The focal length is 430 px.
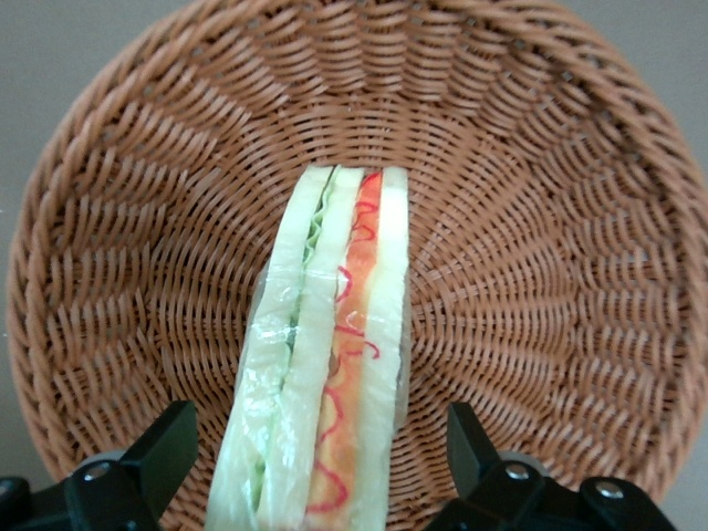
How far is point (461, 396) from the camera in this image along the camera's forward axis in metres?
0.223

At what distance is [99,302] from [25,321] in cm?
2.8

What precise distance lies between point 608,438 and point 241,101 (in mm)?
230

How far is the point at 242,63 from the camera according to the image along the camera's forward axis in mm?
174

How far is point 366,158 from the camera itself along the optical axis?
203 millimetres

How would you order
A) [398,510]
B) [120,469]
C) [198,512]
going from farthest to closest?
[398,510] > [198,512] > [120,469]

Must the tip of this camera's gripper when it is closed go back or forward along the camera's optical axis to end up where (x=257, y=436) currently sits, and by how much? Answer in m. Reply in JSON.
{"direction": "back", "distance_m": 0.043}

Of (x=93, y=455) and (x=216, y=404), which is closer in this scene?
(x=93, y=455)

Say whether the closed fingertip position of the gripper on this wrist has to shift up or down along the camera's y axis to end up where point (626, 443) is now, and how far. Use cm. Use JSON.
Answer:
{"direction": "down", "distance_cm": 2.6}

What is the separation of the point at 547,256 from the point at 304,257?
128 mm

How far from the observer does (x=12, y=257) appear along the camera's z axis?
0.550ft

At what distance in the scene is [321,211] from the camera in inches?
6.67

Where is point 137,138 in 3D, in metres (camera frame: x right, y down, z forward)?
(-0.089, -0.054, 0.173)

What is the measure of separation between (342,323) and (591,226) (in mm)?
139

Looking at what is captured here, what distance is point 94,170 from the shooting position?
169mm

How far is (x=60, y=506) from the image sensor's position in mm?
99

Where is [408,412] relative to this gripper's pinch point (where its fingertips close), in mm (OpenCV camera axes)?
(39, 21, 61)

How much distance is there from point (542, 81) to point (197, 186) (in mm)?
160

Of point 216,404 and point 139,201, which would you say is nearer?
point 139,201

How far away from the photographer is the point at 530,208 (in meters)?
0.211

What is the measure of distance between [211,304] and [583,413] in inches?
7.61

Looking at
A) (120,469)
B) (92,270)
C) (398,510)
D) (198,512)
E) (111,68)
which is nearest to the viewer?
(120,469)

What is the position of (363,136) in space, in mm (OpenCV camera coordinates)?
(3, -64, 202)

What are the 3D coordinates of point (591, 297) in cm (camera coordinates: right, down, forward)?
(11.8, 1.3, 21.6)

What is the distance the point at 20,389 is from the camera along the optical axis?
0.572 feet

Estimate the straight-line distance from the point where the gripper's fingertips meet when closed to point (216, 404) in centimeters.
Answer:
8.4

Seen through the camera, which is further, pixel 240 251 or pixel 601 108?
pixel 240 251
